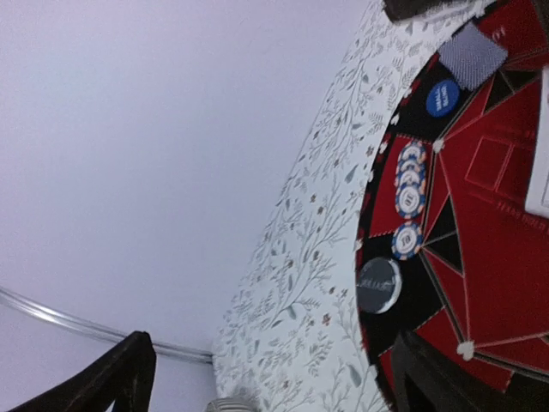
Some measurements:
Let me know whether the point at (161, 38) is farther from the camera than 40 inches.
A. No
B. Yes
=> A. No
The point at (483, 21) or the point at (146, 391), which one's closer?
A. the point at (146, 391)
B. the point at (483, 21)
=> A. the point at (146, 391)
What is the distance between the camera and the point at (467, 222)?
A. 2.5 inches
B. 4.5 inches
C. 8.2 inches
=> C. 8.2 inches
From the camera, how far is the point at (297, 30)?
A. 87.1 inches
B. 42.5 inches
C. 20.7 inches
D. 10.1 inches
=> C. 20.7 inches
In this image, which is closer: the point at (179, 367) or the point at (481, 254)?
A. the point at (481, 254)
B. the point at (179, 367)
=> A. the point at (481, 254)
I'd like to know the distance between the point at (481, 254) and the point at (161, 38).
A. 23.2 inches
B. 38.1 inches
=> A. 23.2 inches
